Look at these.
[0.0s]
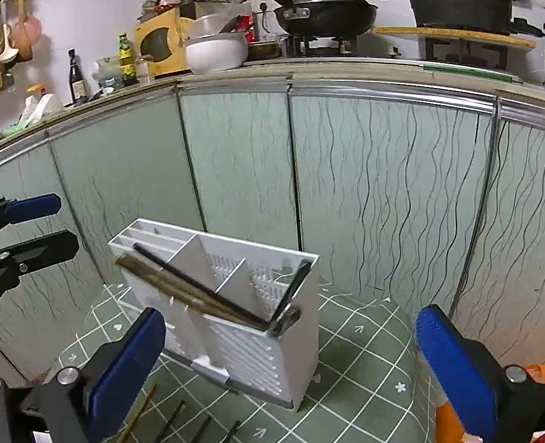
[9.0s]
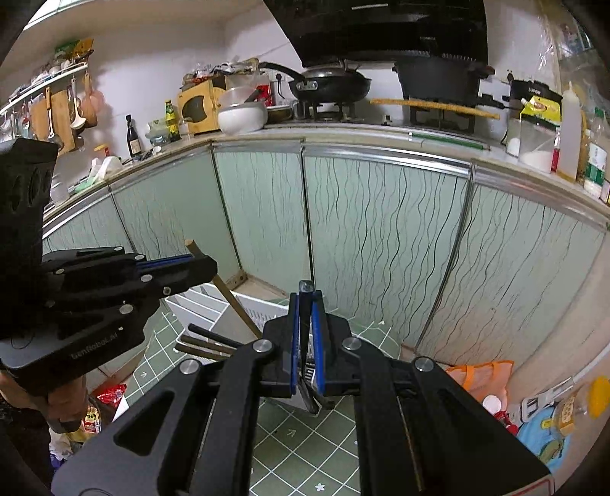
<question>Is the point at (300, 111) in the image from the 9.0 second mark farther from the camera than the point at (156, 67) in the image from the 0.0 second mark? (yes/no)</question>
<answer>no</answer>
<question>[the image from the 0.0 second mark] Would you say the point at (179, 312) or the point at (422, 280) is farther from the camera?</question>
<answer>the point at (422, 280)</answer>
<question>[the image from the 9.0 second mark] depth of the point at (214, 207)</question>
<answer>~956 mm</answer>
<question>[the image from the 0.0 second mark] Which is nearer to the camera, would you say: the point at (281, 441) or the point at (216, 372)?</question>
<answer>the point at (281, 441)</answer>
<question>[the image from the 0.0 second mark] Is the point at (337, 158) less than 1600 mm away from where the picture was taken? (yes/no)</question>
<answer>yes</answer>
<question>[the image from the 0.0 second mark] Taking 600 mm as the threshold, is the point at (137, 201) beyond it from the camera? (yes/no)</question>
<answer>yes</answer>
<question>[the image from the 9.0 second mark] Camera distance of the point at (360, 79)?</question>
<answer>~655 mm</answer>
